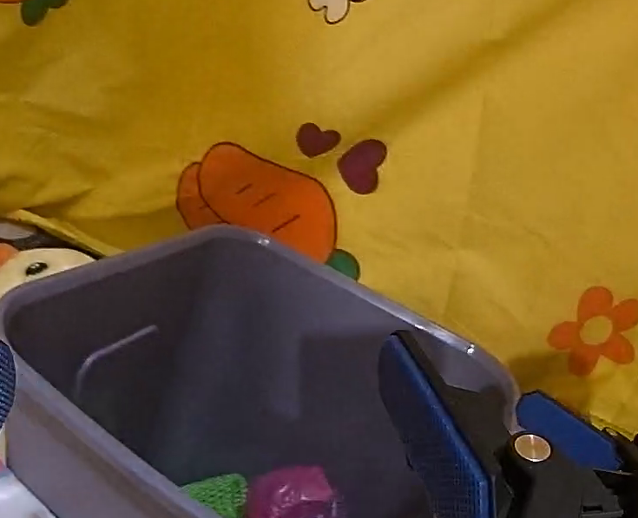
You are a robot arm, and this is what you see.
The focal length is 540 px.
Input: Of the surface at (x=588, y=444) and the surface at (x=576, y=266), which one is farther from the camera?
Output: The surface at (x=576, y=266).
Input: what's the real distance the surface at (x=372, y=393) to the surface at (x=75, y=112)
Output: 379 millimetres.
Input: How far does the camera sit from the surface at (x=289, y=154)?
Output: 435 millimetres.
Input: the surface at (x=75, y=112) or the surface at (x=372, y=393) nearer to camera
Output: The surface at (x=372, y=393).
Input: Depth to the surface at (x=325, y=117), please.
Output: 409 millimetres.
Input: Along the viewing direction, how far away is the surface at (x=366, y=365)?
Output: 365 millimetres.
